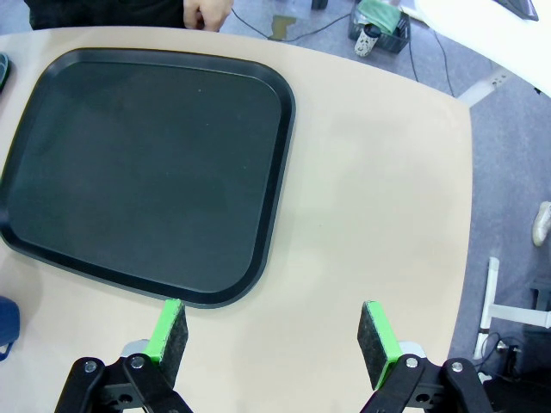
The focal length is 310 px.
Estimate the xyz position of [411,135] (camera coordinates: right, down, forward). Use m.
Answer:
(0.164, -0.096, 0.344)

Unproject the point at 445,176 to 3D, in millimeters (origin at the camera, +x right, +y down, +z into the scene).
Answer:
(207, -46, 341)

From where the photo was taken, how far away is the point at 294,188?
322 millimetres

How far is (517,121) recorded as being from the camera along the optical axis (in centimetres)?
138.0

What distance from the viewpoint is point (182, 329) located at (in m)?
0.122

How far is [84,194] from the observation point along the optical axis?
0.297 m

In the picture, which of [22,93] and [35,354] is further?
[22,93]

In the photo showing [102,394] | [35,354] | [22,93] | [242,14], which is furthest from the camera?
[242,14]

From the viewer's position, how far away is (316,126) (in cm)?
33.4

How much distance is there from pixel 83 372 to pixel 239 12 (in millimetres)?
1659

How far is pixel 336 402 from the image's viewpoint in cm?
29.4

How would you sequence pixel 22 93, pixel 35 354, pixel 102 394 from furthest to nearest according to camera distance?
pixel 22 93, pixel 35 354, pixel 102 394

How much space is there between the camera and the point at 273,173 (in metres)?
0.315

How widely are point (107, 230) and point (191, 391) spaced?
192 millimetres

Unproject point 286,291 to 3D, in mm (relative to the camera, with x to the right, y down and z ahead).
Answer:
(10, 77, 307)

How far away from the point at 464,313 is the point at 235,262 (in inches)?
53.37

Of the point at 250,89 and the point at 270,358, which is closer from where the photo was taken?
the point at 270,358

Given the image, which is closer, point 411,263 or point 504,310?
point 411,263

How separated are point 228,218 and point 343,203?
12.1 cm

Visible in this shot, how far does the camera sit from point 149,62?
1.061 feet

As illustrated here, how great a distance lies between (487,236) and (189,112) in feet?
4.859

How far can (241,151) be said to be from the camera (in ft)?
1.044

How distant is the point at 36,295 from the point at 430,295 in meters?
0.461
